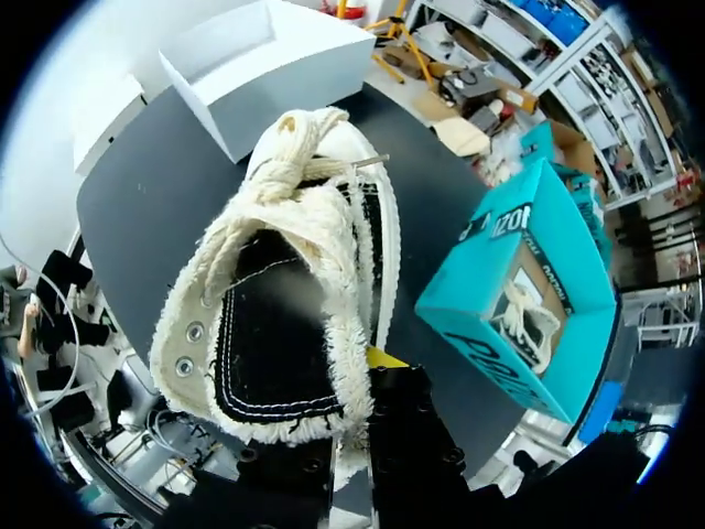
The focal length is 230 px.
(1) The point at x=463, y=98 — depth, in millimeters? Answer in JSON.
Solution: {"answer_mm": 1078}
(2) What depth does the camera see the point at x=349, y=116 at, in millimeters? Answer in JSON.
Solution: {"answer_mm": 370}
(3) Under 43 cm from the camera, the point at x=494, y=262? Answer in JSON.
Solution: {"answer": true}
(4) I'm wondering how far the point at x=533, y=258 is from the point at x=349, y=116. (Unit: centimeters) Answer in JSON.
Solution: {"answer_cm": 46.9}
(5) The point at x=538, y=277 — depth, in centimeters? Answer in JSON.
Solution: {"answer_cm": 38.2}
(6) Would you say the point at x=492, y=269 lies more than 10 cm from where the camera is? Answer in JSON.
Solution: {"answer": true}
